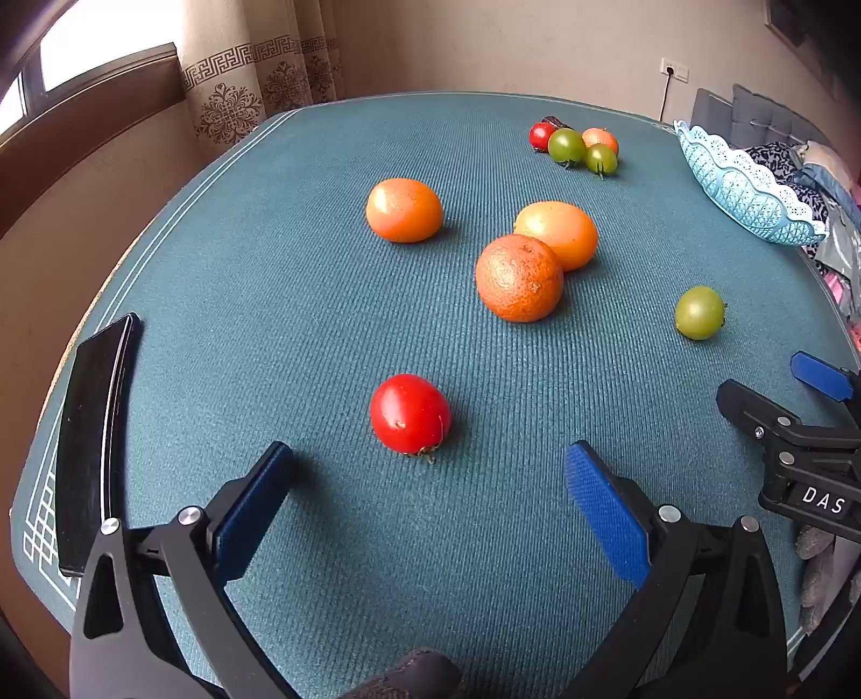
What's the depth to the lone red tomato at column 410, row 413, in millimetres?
~102mm

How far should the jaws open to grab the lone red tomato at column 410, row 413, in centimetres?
~2.8cm

